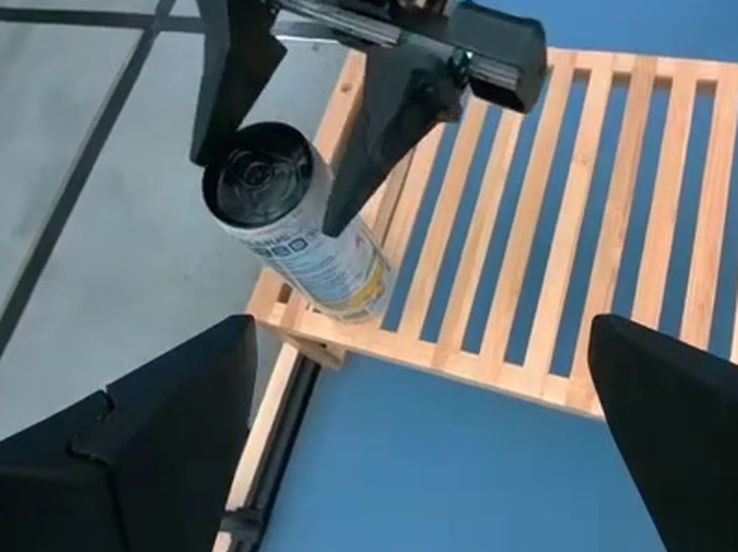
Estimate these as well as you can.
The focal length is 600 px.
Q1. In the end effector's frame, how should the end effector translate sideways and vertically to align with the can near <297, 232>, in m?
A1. You'd move 0.044 metres to the left and 0.041 metres down.

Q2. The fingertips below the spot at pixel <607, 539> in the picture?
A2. No.

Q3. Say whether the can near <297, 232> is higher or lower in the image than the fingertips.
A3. In the image, the can near <297, 232> appears higher than the fingertips.

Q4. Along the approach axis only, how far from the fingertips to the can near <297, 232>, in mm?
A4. About 175 millimetres along the axis.

